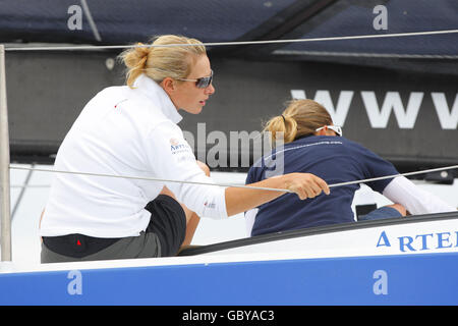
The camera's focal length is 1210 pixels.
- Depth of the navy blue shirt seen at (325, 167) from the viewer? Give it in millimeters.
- The navy blue shirt seen at (325, 167) appears at a camera distance of 4929 millimeters.
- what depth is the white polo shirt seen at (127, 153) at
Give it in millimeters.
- The estimated depth of the white polo shirt seen at (127, 153) from the camera is 4212 millimeters.
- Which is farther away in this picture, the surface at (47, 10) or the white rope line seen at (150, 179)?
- Of the surface at (47, 10) and the white rope line seen at (150, 179), the camera is farther from the surface at (47, 10).
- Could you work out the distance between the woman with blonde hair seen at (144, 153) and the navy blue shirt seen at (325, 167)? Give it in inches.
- The navy blue shirt seen at (325, 167) lies at a distance from the woman with blonde hair seen at (144, 153) of about 39.3 inches.
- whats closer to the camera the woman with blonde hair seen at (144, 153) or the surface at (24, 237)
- Checking the woman with blonde hair seen at (144, 153) against the surface at (24, 237), the one with less depth is the woman with blonde hair seen at (144, 153).
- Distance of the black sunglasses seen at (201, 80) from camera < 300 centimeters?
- Nope.
